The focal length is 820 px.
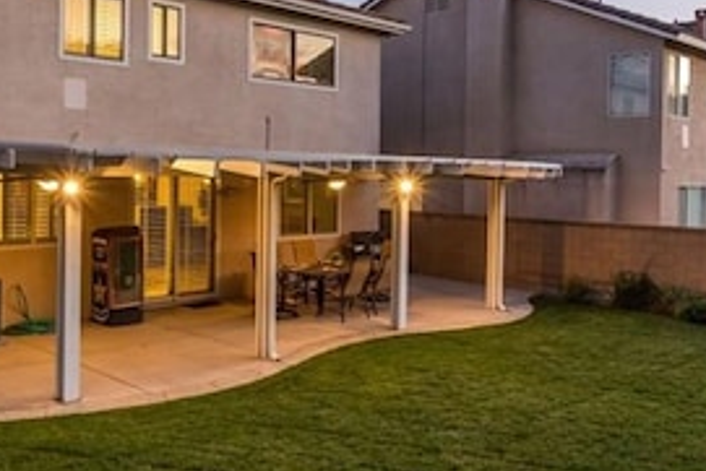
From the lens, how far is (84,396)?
8294 millimetres

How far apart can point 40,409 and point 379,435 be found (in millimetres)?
3222

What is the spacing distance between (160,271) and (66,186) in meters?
5.49

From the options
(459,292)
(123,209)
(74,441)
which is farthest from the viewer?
(459,292)

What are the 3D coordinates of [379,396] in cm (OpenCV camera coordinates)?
(26, 163, 851)

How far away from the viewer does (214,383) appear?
29.5ft

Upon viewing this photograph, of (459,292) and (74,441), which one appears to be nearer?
(74,441)

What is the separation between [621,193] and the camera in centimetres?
1810

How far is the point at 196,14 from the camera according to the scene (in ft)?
42.4

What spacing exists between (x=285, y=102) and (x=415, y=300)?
4266 mm

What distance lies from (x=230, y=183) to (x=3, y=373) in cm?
600

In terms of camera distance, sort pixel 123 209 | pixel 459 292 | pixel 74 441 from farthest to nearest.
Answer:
pixel 459 292 → pixel 123 209 → pixel 74 441

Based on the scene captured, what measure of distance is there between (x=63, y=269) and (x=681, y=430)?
234 inches

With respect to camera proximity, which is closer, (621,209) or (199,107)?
(199,107)

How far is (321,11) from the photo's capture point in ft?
48.3

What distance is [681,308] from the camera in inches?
536

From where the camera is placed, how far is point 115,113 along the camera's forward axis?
12.0 meters

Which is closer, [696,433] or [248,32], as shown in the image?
[696,433]

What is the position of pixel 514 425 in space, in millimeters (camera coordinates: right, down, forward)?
(1455, 1698, 7584)

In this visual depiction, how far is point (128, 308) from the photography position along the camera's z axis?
39.8 ft

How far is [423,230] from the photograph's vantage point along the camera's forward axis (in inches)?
725

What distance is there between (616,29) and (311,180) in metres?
8.00

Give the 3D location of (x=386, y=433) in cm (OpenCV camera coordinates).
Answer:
(29, 171, 732)
